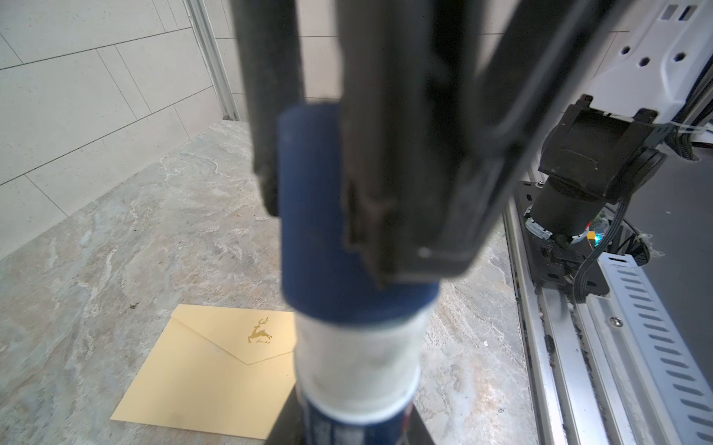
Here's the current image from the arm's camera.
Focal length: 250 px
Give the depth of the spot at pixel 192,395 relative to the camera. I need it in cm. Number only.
23.5
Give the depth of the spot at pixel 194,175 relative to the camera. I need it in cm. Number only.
50.9
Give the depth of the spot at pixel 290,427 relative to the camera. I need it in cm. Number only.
6.7
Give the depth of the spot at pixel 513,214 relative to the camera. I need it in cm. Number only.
36.9
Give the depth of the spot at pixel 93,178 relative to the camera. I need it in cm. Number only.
49.2
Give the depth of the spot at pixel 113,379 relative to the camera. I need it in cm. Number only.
25.1
